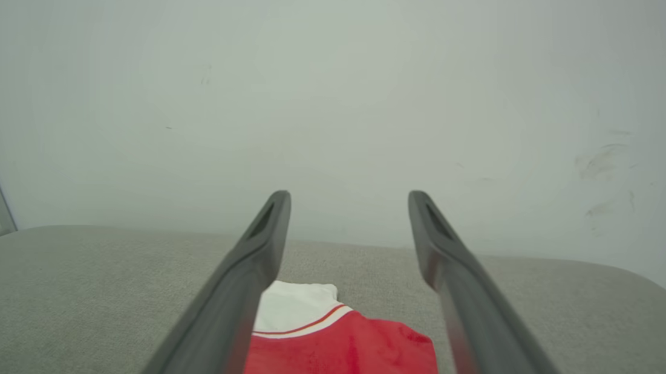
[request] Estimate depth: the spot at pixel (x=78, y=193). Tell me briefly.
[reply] Maybe 30.6in.
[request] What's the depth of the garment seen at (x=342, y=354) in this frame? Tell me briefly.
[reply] Depth: 9.9in.
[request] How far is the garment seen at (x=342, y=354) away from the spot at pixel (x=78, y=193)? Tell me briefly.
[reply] I'd say 34.0in.
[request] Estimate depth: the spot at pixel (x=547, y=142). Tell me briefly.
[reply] That's 19.9in.
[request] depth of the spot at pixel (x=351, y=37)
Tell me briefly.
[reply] Around 20.4in.
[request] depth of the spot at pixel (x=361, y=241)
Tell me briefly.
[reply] Its depth is about 25.5in.
